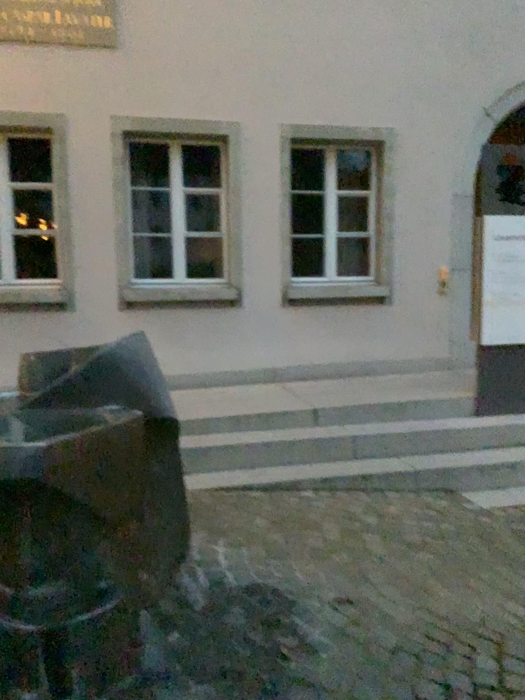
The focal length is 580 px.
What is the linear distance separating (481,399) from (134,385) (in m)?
3.21

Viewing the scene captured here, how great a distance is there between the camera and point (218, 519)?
3049mm

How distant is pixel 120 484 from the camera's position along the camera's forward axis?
6.29 feet

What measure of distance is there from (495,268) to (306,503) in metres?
2.29

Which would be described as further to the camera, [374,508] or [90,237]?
[90,237]

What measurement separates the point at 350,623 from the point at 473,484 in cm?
188

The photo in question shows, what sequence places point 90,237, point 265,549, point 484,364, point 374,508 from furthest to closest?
point 90,237 > point 484,364 > point 374,508 > point 265,549

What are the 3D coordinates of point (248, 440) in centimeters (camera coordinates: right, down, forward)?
(-8, 65, 389)

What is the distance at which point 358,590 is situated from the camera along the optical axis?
2480 millimetres

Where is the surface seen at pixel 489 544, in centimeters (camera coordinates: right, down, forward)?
(119, 105, 304)

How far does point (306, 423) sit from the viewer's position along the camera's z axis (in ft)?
13.7

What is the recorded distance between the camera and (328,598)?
2.39 m

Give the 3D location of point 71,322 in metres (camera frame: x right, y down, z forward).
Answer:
(-1.61, -0.17, 4.95)

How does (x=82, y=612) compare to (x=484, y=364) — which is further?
(x=484, y=364)

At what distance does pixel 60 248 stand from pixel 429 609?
13.2 ft

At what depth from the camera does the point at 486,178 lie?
14.4 feet

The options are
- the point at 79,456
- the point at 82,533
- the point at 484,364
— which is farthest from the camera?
the point at 484,364

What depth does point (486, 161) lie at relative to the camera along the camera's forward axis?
4.40m

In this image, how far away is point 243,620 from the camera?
7.04 feet

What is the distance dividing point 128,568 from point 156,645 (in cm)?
27

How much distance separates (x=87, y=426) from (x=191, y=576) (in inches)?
36.9

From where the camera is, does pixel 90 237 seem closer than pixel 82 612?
No

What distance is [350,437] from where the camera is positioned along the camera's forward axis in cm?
412
